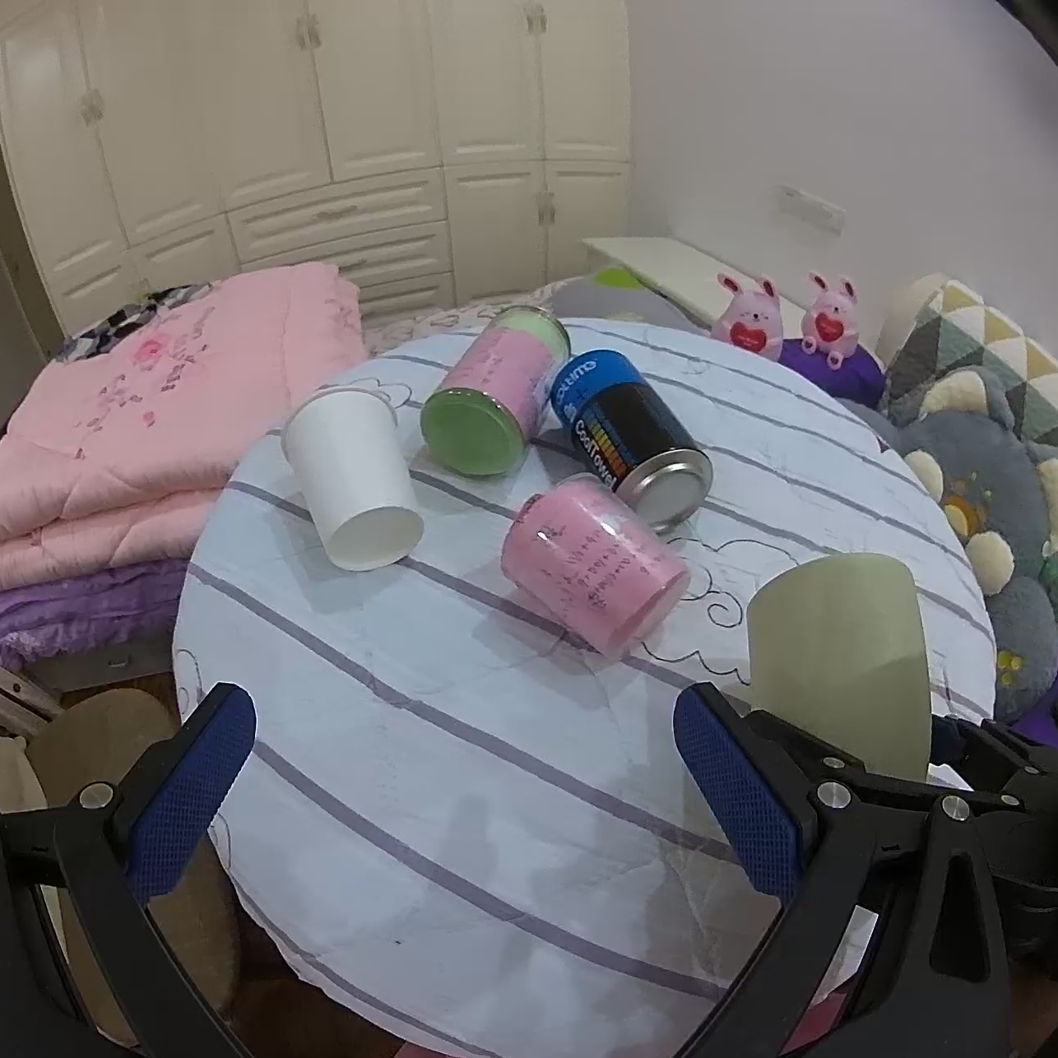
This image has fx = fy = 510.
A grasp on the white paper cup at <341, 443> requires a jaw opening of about 2.2 inches.
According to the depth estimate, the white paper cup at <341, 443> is 10.2 inches from the camera.
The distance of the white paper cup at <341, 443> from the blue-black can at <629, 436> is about 6.0 inches.
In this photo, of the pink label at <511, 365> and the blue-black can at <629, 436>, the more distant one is the pink label.
